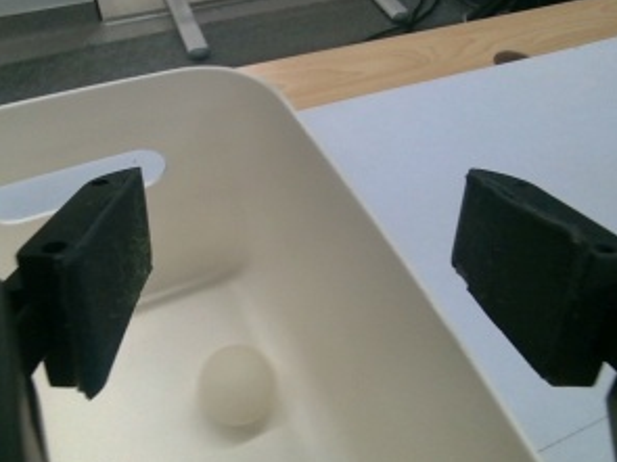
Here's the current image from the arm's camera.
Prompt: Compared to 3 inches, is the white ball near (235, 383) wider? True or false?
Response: false

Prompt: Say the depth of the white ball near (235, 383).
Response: ~10 inches

